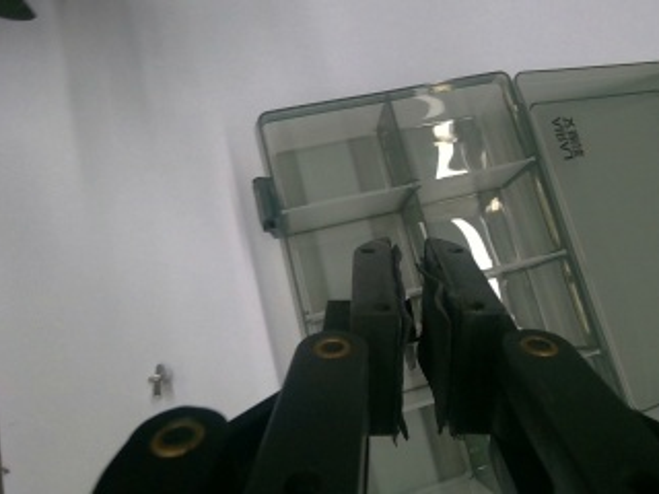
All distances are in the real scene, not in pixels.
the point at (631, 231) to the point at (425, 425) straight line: 0.162 metres
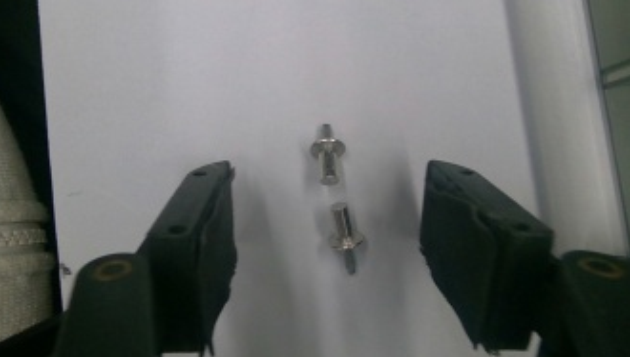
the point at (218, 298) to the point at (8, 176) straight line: 0.139 metres
